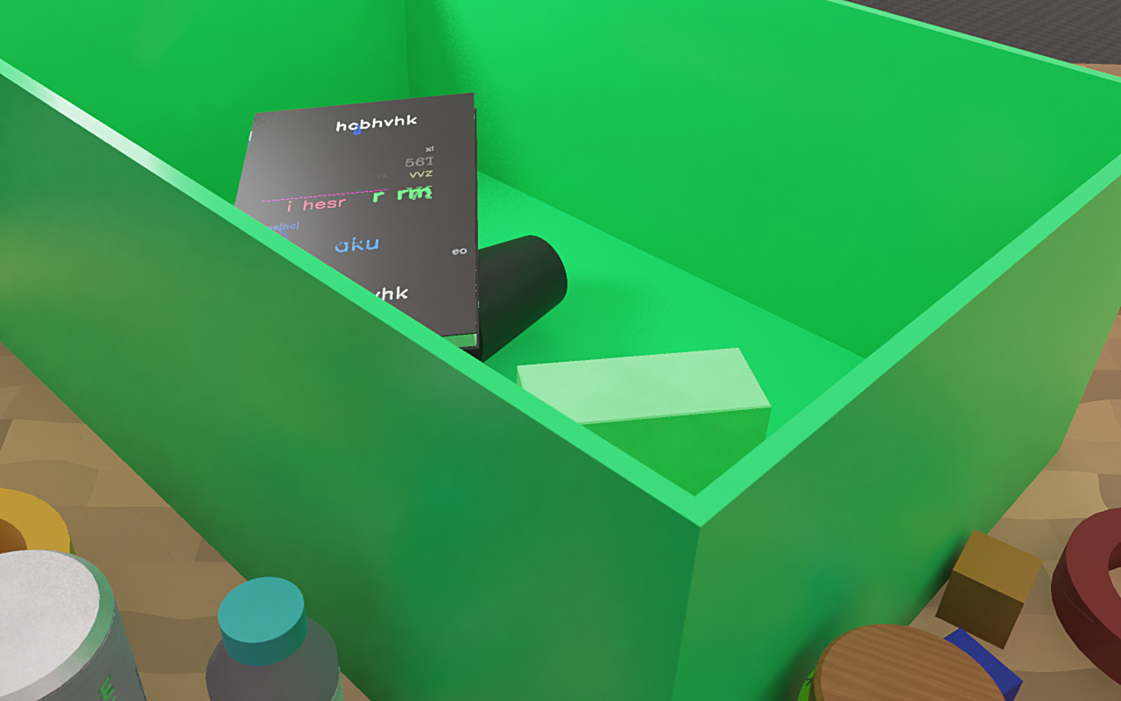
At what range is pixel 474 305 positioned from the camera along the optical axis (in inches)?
22.72

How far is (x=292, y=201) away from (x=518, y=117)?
0.794ft

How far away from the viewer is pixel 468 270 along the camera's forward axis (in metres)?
0.596

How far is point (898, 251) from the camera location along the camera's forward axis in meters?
0.635

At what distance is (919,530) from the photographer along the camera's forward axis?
43.3 cm

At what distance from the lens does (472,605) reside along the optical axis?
13.94 inches

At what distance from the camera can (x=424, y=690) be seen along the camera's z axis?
1.359 ft

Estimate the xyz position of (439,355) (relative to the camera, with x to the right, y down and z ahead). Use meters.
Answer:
(-0.036, 0.001, 0.304)

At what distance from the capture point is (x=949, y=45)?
1.841 ft

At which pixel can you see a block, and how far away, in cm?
(988, 588), 48.7 cm

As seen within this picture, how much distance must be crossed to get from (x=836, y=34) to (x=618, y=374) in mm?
247

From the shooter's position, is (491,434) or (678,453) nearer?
(491,434)

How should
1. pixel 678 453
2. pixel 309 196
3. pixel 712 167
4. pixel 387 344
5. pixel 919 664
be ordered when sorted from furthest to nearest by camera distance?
pixel 712 167 > pixel 309 196 > pixel 678 453 > pixel 919 664 > pixel 387 344

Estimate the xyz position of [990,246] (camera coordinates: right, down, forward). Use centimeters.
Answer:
(24.6, -5.9, 59.2)

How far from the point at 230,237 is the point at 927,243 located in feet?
1.380

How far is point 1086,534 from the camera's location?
20.90 inches

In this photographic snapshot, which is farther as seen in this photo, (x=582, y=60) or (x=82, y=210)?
(x=582, y=60)

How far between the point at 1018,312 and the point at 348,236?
0.382m
